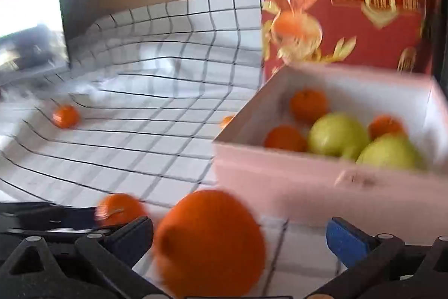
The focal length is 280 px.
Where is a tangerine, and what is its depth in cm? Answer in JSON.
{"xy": [119, 209], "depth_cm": 20.8}
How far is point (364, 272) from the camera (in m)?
0.066
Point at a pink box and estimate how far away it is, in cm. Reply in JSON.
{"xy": [419, 207], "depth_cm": 15.9}
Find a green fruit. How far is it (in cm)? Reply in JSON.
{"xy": [336, 134], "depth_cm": 22.7}
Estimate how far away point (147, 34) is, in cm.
51.5
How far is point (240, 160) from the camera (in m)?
0.206
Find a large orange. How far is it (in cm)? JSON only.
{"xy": [309, 103], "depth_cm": 32.2}
